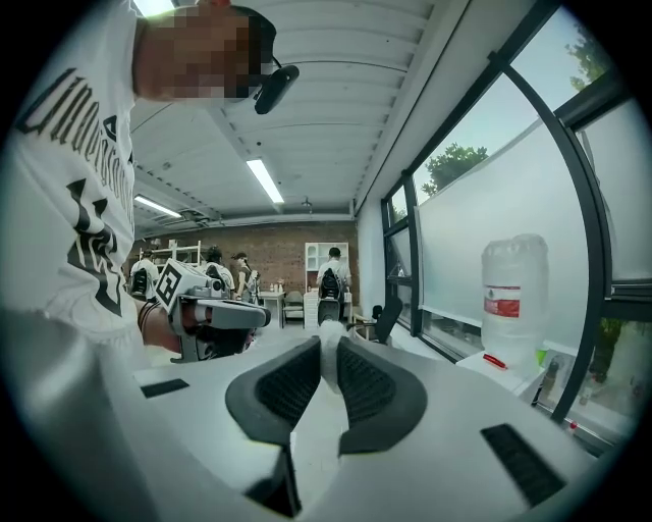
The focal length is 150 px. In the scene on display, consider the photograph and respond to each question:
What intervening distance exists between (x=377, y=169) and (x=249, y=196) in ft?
8.392

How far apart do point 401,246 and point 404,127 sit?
1608 mm

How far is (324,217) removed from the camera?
3521 mm

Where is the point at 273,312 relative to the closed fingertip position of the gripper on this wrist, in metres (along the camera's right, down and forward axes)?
(-1.190, 1.046, 3.023)

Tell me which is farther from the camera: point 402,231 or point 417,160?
point 402,231

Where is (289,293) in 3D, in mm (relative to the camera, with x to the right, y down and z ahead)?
(-934, 752, 3580)

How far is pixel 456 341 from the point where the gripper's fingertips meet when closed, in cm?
180.7

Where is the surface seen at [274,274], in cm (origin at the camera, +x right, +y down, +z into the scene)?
(-132.8, 31.6, 362.9)

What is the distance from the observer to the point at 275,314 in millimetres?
3130

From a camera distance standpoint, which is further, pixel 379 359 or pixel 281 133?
pixel 281 133

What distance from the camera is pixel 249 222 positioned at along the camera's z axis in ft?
11.432

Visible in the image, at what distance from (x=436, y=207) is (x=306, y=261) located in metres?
2.704

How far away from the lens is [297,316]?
3.414 meters

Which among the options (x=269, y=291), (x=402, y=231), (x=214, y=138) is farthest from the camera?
(x=269, y=291)

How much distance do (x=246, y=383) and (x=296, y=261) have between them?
3.692 meters

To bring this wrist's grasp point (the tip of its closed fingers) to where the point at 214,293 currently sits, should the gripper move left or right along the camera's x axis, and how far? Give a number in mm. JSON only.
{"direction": "left", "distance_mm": 192}

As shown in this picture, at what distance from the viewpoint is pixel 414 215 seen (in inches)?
69.36

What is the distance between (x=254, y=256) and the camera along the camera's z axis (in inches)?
142.54

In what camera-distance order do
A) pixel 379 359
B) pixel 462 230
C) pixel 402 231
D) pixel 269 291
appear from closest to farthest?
pixel 379 359 < pixel 462 230 < pixel 402 231 < pixel 269 291

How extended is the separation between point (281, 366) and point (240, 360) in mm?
21

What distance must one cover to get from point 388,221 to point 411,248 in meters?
1.068

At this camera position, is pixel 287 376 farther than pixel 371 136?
No

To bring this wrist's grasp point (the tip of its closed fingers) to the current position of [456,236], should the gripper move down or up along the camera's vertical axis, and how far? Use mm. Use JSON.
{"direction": "up", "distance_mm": 289}

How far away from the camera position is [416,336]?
5.510ft

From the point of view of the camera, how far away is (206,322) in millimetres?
180

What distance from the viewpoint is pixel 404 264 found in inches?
86.09

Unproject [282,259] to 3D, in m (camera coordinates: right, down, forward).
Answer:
(-1.124, -0.060, 3.652)
